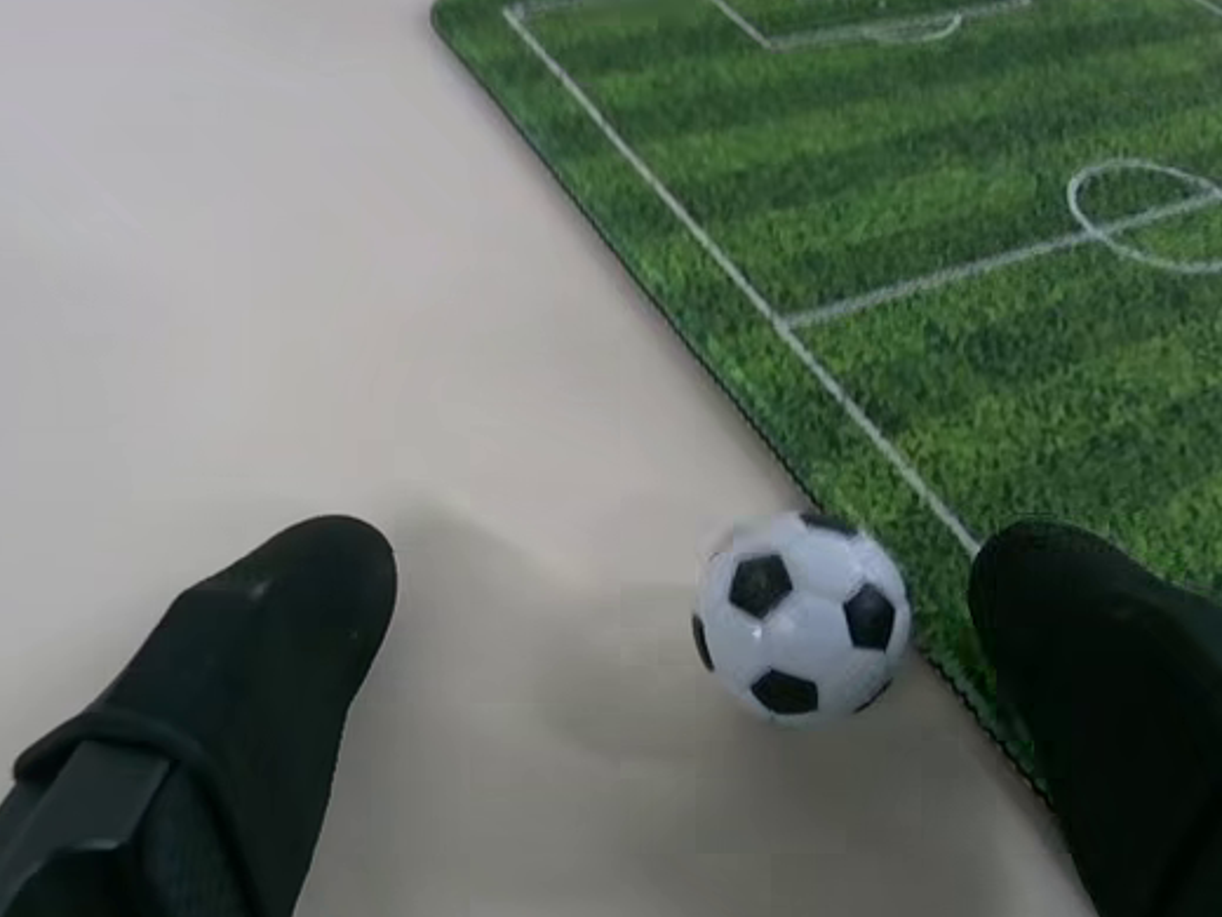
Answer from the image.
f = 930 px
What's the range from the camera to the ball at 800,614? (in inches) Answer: Close to 3.6 in.
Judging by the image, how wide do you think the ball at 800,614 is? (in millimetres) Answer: About 22 mm across.
